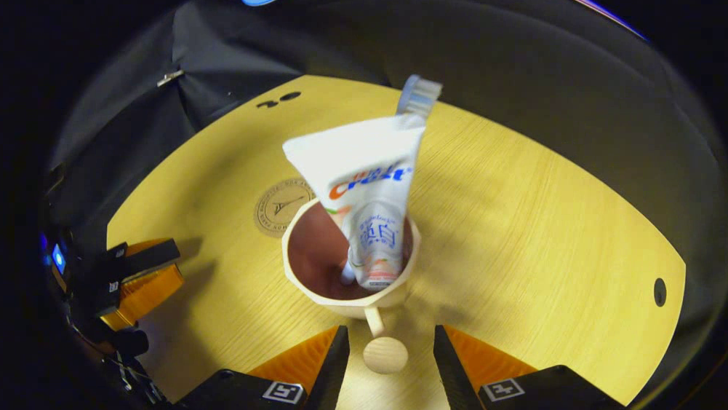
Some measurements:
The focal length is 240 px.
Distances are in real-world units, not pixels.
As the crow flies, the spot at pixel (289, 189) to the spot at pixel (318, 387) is 26.2 centimeters.
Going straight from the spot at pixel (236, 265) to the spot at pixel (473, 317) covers 25.6 centimeters.
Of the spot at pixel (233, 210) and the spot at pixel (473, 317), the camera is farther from the spot at pixel (233, 210).
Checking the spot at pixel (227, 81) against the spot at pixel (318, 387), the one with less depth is the spot at pixel (318, 387).
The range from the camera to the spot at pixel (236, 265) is 23.6 centimeters.
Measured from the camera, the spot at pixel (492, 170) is 26.2 centimeters away.
